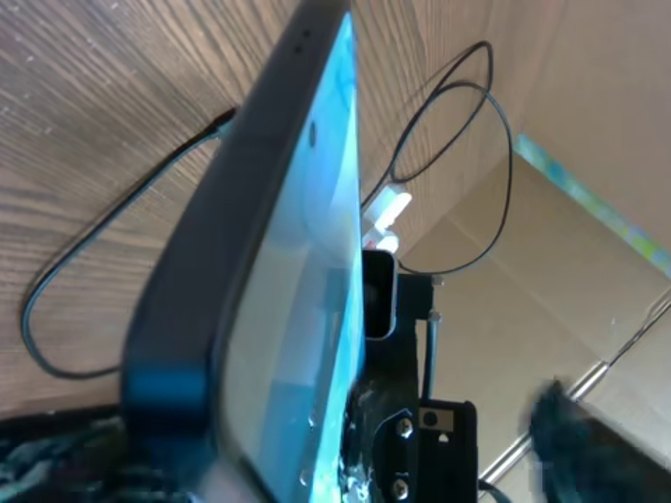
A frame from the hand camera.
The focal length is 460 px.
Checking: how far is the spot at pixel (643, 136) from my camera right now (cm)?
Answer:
67.2 cm
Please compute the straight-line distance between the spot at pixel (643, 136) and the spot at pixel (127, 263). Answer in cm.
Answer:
73.2 cm
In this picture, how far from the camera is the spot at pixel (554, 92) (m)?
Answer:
0.754 m
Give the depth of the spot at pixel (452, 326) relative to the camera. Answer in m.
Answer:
0.959 m
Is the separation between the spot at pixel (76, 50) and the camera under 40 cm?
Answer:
yes
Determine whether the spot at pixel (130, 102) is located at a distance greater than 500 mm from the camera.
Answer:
no
